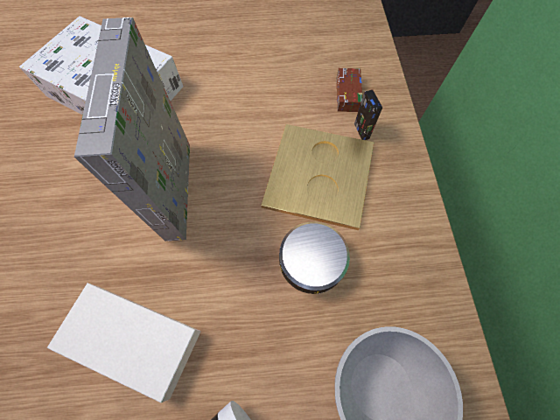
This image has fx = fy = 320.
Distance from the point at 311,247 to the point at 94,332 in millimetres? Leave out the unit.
260
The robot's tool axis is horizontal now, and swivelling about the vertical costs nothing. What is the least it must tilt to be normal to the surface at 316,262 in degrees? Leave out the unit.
90
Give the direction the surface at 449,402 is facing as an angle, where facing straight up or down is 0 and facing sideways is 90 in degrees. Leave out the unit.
78
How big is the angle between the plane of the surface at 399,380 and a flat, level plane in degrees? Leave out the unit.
0
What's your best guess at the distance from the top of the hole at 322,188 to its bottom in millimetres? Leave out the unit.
4
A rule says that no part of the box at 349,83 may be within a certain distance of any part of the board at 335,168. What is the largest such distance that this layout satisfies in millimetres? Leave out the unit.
50
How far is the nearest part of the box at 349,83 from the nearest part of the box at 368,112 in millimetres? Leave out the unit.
20
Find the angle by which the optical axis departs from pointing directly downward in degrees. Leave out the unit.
23
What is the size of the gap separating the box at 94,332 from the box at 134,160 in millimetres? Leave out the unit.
82
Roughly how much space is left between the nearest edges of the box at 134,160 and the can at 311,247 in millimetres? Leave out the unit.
126
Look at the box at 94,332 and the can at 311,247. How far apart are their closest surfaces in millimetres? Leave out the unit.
117
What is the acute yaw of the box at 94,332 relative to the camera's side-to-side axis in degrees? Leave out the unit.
21
